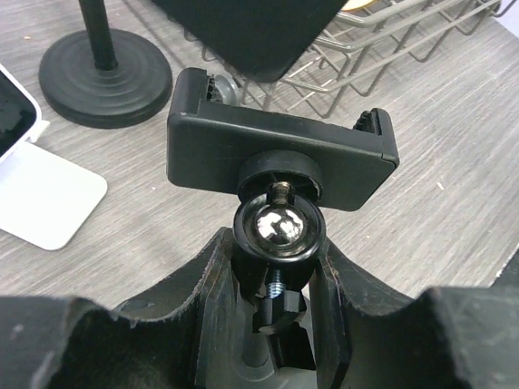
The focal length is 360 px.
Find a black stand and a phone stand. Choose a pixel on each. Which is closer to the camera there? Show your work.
Black stand: at (105, 79), depth ≈ 30.7 cm
Phone stand: at (43, 195), depth ≈ 25.9 cm
Comparison: 25.9 < 30.7
Answer: phone stand
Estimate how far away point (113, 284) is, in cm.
25.0
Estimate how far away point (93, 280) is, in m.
0.248
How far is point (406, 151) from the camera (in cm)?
37.9
